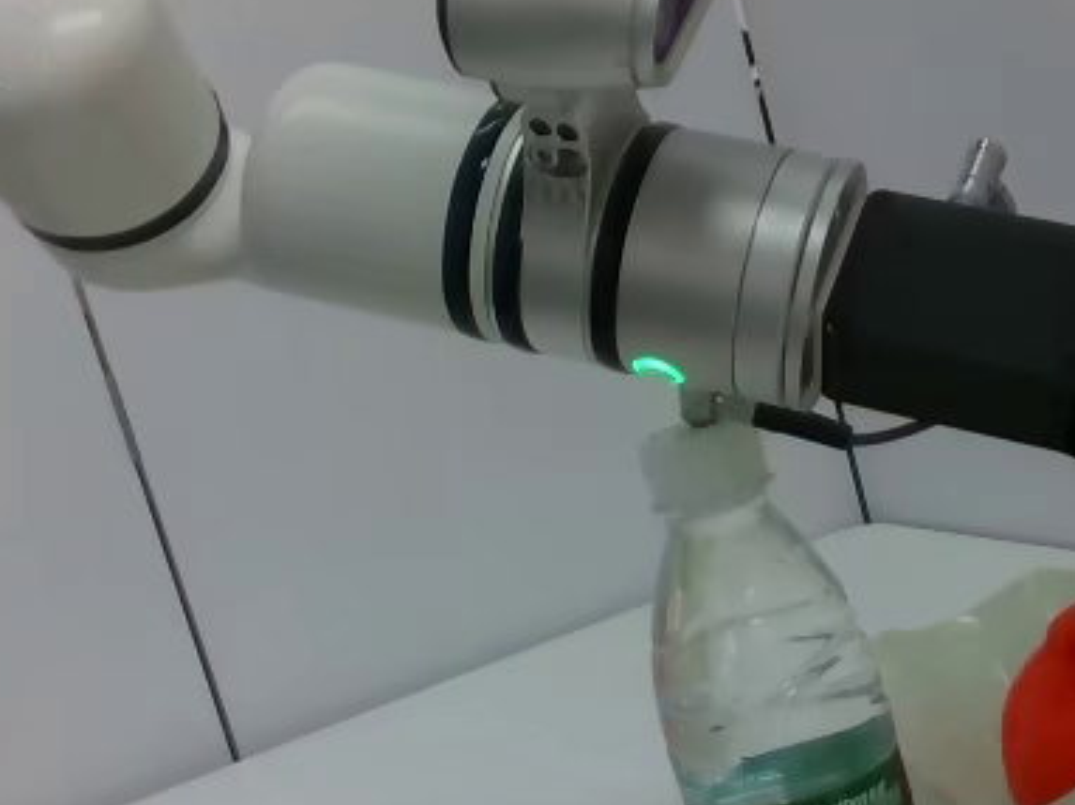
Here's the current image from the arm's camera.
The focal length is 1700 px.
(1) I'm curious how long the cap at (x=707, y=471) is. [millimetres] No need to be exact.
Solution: 31
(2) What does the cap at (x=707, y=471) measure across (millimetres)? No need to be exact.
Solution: 22
